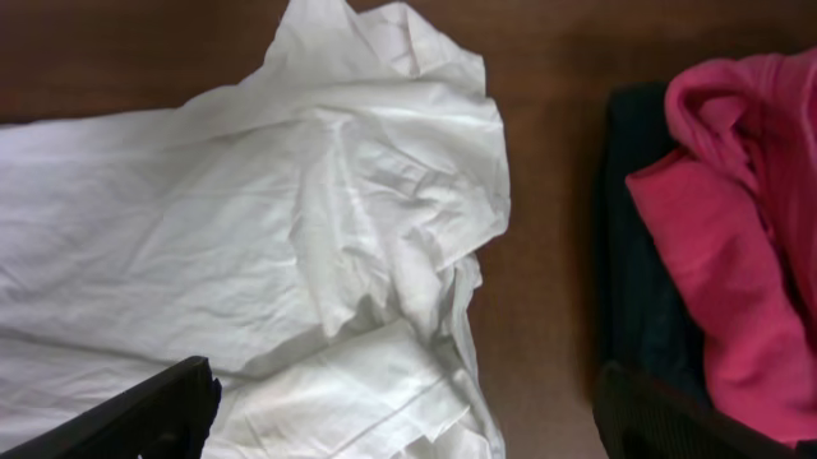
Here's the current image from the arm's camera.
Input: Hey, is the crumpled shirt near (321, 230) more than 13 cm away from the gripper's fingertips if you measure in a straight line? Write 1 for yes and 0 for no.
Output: 1
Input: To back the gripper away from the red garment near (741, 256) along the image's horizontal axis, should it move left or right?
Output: Left.
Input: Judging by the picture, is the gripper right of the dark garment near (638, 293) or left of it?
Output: Left.
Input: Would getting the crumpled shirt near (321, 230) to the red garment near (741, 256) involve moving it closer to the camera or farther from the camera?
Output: Closer.
